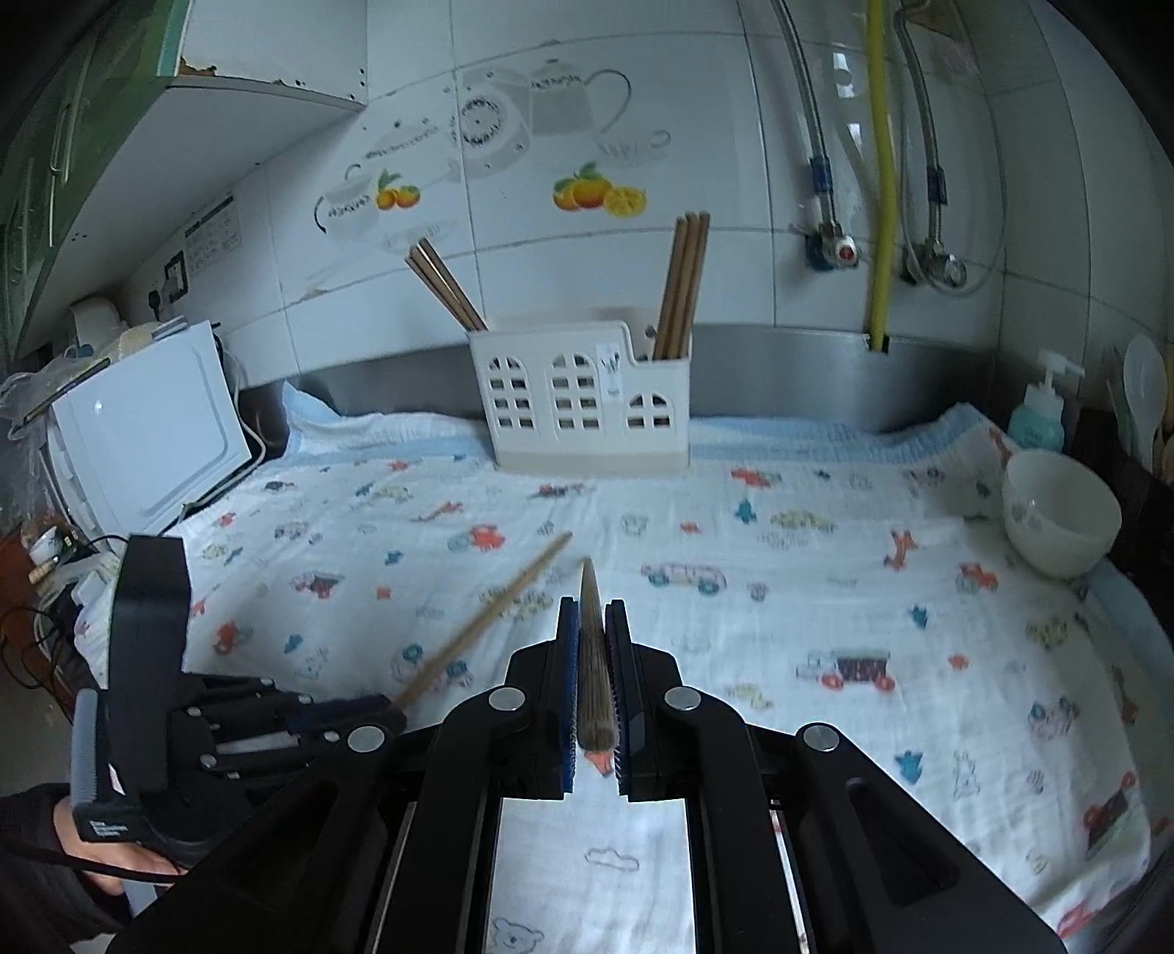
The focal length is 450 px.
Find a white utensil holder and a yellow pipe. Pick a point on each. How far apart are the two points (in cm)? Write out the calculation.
White utensil holder: at (580, 397), depth ≈ 38.0 cm
Yellow pipe: at (887, 184), depth ≈ 29.8 cm
Difference in the image plane ≈ 39.0 cm
Depth difference = 38.0 − 29.8 = 8.2 cm
Total distance = √(difference in the image plane² + depth difference²) = √(39.0² + 8.2²) = 39.9 cm
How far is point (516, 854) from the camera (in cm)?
14.5
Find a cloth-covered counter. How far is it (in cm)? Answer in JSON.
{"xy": [844, 588], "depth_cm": 25.4}
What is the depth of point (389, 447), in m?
0.525
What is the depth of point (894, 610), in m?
0.229
